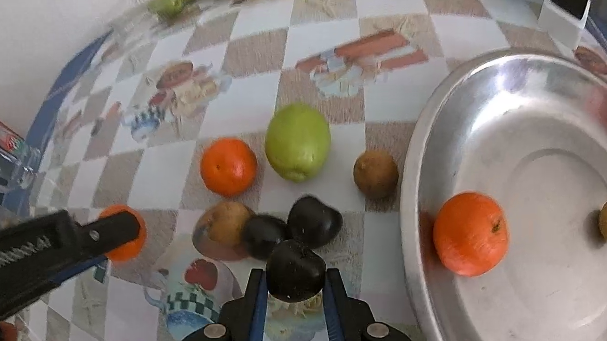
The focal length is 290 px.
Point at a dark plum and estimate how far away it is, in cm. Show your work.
Location: (295, 270)
Endpoints: (282, 301), (307, 247)
Size in pixels = sqrt((307 - 282)^2 + (301 - 247)^2) = 60 px
Real size: about 2.6 cm
Distance = focal length * real size / size in pixels = 290 * 2.6 / 60 = 12.6 cm
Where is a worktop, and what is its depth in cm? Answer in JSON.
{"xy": [256, 38], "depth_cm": 24.8}
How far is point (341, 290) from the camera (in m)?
0.100
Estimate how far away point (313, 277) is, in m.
0.114
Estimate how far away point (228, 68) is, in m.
0.244
